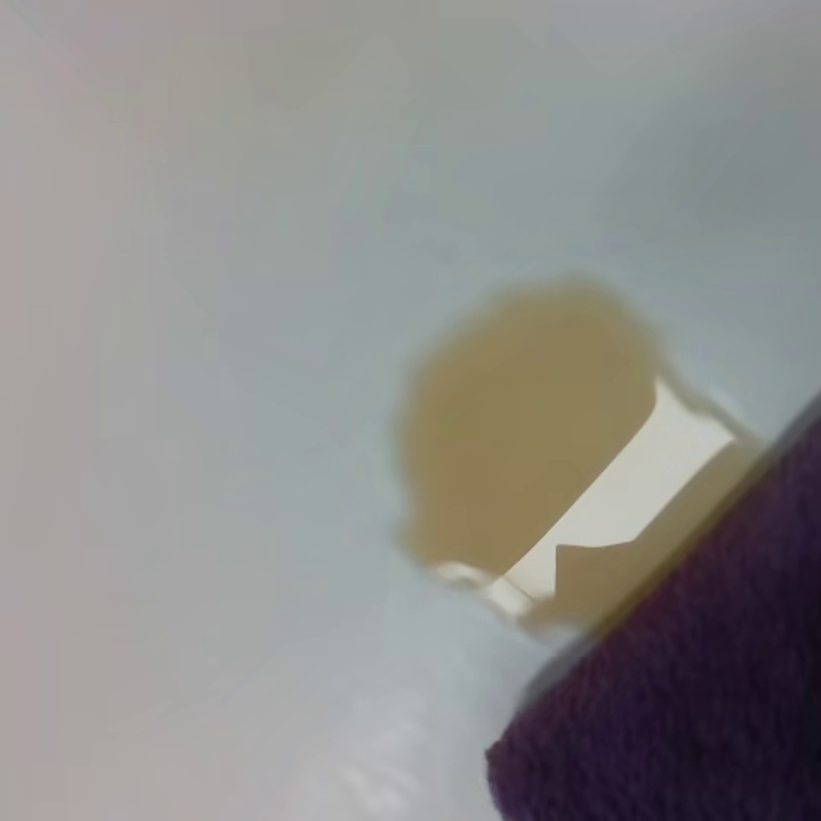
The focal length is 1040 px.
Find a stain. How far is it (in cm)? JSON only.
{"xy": [568, 469], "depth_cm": 15.1}
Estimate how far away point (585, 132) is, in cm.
14.8
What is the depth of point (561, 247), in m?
0.149
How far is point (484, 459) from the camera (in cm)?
15.3
